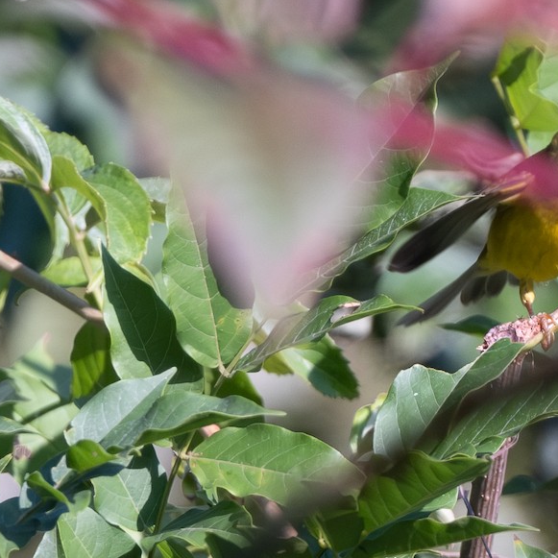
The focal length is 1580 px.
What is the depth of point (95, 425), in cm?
55.8
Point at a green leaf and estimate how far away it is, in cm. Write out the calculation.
Location: (153, 412)
Endpoints: (72, 424), (275, 412)
Apparent size = √((275 − 72)² + (424 − 412)²) = 203 px
Real size ≈ 7.1 cm
Distance from the camera = focal length × real size ÷ apparent size = 1580 × 7.1 ÷ 203 = 55.3 cm
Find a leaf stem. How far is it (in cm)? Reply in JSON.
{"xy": [19, 270], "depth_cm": 64.4}
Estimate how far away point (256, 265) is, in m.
0.30
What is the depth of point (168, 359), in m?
0.60
